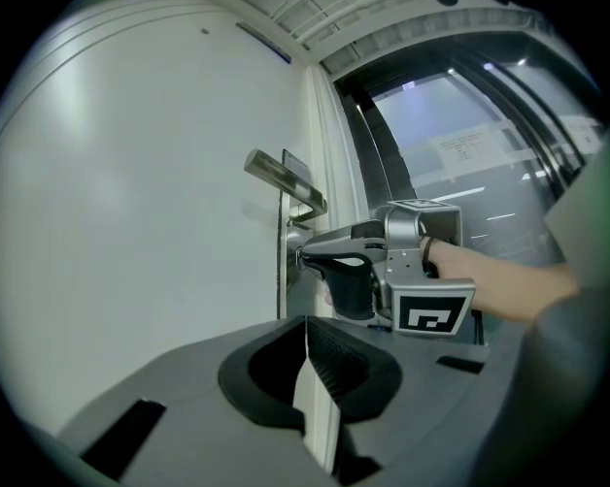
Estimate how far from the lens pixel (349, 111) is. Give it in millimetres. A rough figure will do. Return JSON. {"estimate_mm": 721}
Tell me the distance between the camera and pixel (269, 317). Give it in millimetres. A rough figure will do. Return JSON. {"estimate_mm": 175}
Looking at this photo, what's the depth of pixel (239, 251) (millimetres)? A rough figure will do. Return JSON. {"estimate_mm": 162}
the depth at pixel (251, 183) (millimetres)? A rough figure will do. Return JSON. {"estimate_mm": 189}
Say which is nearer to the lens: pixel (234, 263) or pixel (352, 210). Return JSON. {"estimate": "pixel (234, 263)"}
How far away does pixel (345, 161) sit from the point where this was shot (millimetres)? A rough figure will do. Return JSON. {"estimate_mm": 357}
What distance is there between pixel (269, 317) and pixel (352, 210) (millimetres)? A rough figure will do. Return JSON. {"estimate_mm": 274}
